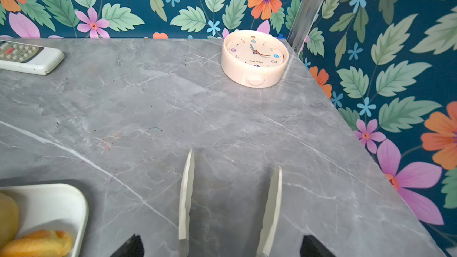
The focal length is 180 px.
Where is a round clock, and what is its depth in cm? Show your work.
Location: (254, 58)
Edges: (222, 50), (286, 68)
Size in pixels = sqrt((286 - 222)^2 + (68 - 50)^2) = 66 px
Physical size ≈ 11.5 cm
Distance = focal length * physical size / size in pixels = 180 * 11.5 / 66 = 31.4 cm
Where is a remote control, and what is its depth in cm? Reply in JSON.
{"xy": [9, 55], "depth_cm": 27.9}
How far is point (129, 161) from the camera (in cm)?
22.6
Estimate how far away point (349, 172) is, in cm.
25.3
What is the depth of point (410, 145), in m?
0.281
